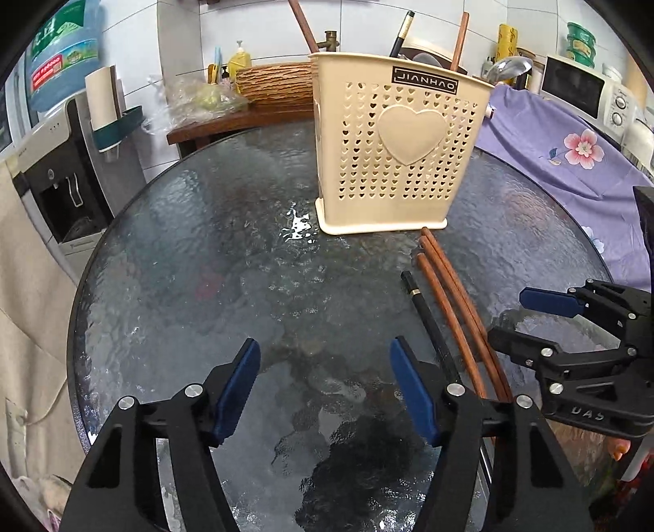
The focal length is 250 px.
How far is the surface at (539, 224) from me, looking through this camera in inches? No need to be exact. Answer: Approximately 10 inches
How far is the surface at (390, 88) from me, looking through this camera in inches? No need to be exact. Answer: Approximately 5 inches
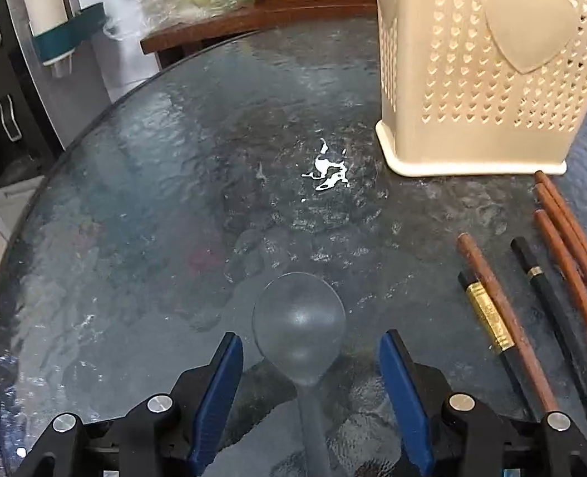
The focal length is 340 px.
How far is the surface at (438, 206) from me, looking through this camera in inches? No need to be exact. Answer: Approximately 7 inches
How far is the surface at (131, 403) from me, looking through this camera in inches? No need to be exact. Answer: Approximately 5 inches
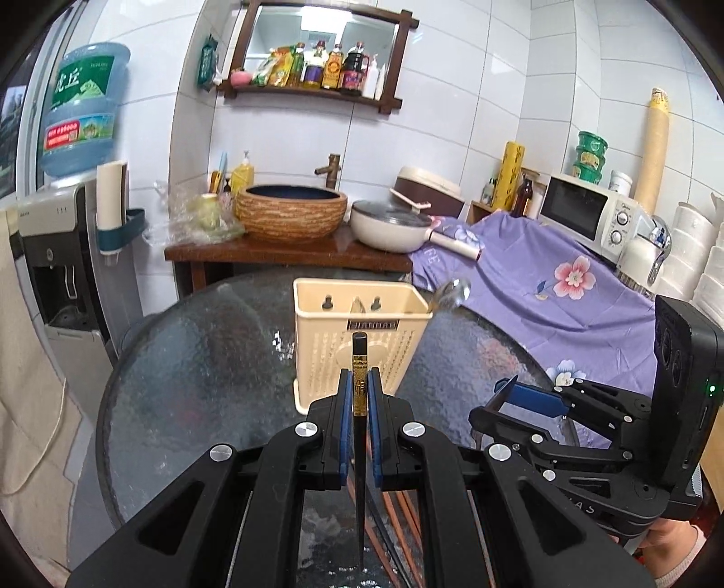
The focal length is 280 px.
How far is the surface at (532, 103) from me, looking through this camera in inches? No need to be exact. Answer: Approximately 38 inches
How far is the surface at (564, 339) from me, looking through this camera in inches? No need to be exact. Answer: Approximately 26 inches
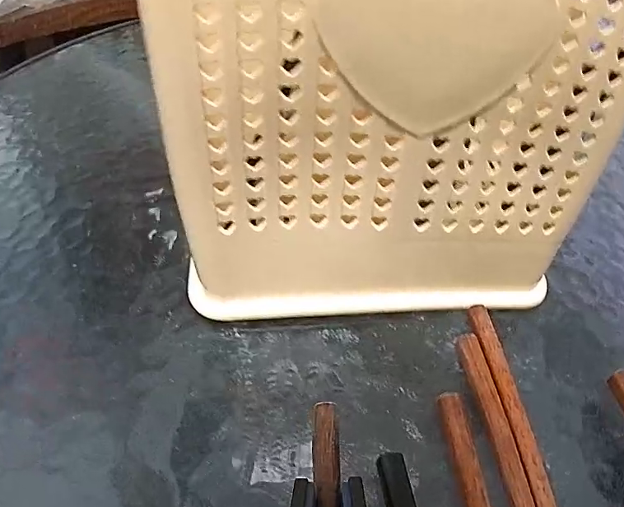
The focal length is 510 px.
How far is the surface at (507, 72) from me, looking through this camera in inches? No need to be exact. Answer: Approximately 4 inches
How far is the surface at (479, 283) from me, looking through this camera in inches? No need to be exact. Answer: Approximately 7 inches
